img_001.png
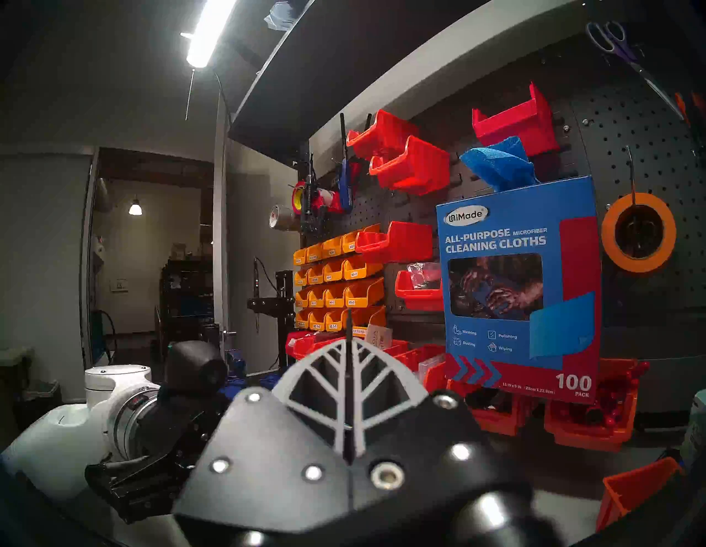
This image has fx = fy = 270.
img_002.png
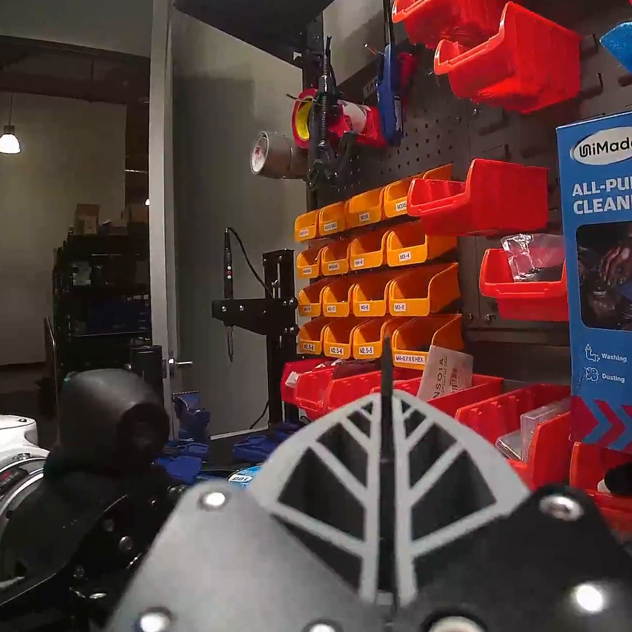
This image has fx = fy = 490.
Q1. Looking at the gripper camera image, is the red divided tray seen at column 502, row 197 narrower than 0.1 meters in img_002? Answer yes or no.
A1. Yes.

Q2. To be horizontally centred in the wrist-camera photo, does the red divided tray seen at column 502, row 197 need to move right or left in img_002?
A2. left

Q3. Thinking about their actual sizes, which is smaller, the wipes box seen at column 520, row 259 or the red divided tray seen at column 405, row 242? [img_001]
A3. red divided tray

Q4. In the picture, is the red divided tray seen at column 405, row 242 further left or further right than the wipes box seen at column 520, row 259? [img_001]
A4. left

